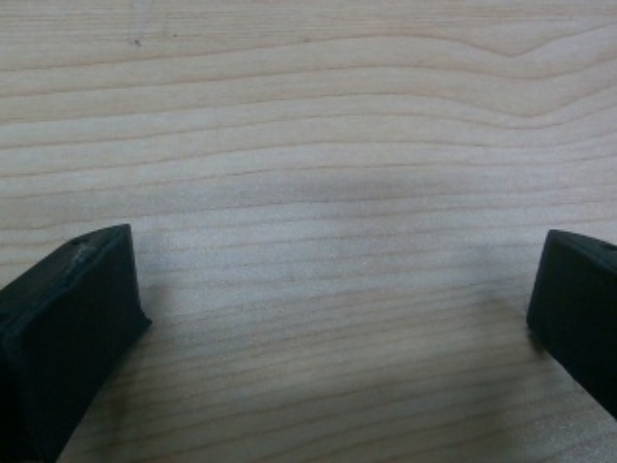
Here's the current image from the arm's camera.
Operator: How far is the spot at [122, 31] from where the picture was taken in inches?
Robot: roughly 5.4 in
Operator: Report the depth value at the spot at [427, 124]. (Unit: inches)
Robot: roughly 4.9 in
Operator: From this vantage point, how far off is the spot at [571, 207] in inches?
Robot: roughly 4.5 in
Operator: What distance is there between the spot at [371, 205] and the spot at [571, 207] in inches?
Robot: roughly 2.1 in
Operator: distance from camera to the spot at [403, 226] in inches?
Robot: roughly 4.3 in
